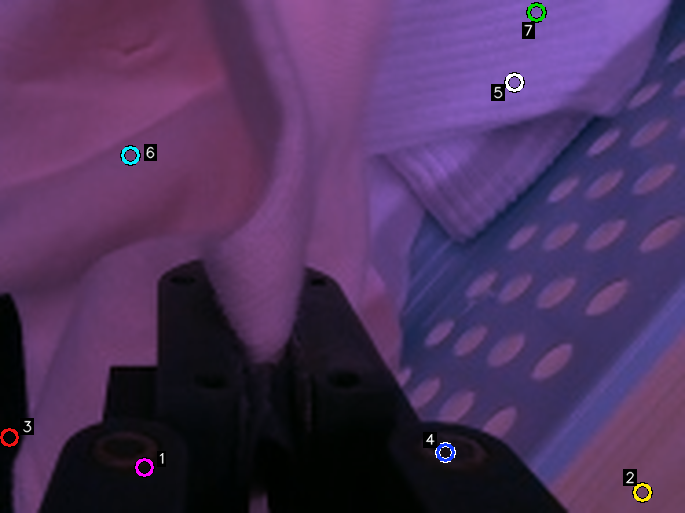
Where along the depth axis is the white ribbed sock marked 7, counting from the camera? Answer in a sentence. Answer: Seen from the camera, the white ribbed sock marked 7 lies at a depth of 19.1 cm.
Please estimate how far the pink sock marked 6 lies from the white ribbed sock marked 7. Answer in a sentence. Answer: A string stretched from the pink sock marked 6 to the white ribbed sock marked 7 would measure 9.8 cm.
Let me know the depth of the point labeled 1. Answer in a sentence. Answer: The estimated depth of the point labeled 1 from the camera is 6.8 cm.
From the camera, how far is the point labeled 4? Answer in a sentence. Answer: From the lens, the point labeled 4 is about 7.7 cm away.
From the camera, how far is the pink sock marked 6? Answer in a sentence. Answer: Relative to the camera, the pink sock marked 6 sits at a depth of 15.2 cm.
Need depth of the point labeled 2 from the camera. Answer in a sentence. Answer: The point labeled 2 lies at roughly 23.4 cm from the camera.
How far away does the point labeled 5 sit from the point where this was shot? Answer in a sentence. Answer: Seen from the camera, the point labeled 5 lies at a depth of 19.5 cm.
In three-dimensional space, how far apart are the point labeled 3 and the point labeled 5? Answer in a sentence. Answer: Taking depth into account, the point labeled 3 and the point labeled 5 are 14.5 cm apart.
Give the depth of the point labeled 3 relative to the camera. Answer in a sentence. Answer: Along the camera's viewing axis, the point labeled 3 is 17.9 cm out.
